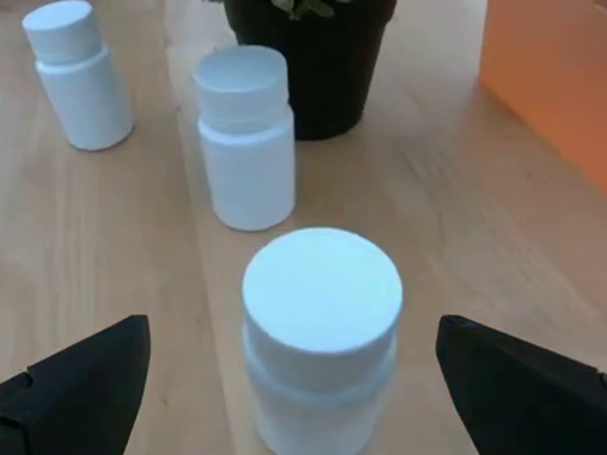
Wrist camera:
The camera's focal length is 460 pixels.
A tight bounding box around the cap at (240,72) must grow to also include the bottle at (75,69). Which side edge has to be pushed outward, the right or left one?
Left
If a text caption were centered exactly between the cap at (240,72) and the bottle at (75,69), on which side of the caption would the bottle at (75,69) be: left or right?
Left
